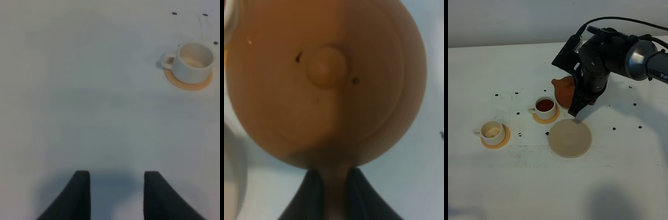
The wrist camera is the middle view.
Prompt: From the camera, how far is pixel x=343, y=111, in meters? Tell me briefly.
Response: The estimated depth of pixel x=343, y=111 from the camera is 0.123 m.

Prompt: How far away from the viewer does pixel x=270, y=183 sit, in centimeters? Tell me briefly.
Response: The distance between the lens and pixel x=270, y=183 is 17.5 cm.

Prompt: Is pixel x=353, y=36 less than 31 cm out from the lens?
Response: yep

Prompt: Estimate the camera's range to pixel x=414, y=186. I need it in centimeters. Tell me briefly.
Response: The distance from the camera to pixel x=414, y=186 is 20.2 cm.

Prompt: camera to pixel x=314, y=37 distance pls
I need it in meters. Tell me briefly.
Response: In this image, the depth of pixel x=314, y=37 is roughly 0.122 m.

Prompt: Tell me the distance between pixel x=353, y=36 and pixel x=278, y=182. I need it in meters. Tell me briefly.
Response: A straight line from pixel x=353, y=36 to pixel x=278, y=182 would be 0.104 m long.

